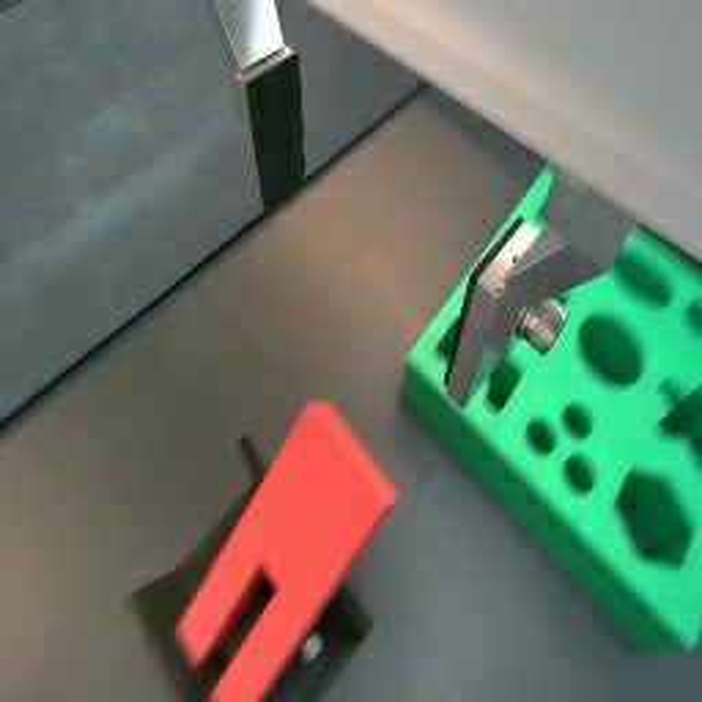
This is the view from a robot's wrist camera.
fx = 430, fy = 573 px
estimated 3D distance, the surface at [558, 281] to the surface at [689, 483] (mm) = 302
camera range to the surface at [558, 281] (mm) = 96
which nearer the surface at [467, 239] vs the surface at [689, 483] = surface at [689, 483]
measured depth of the surface at [420, 385] (mm) = 342
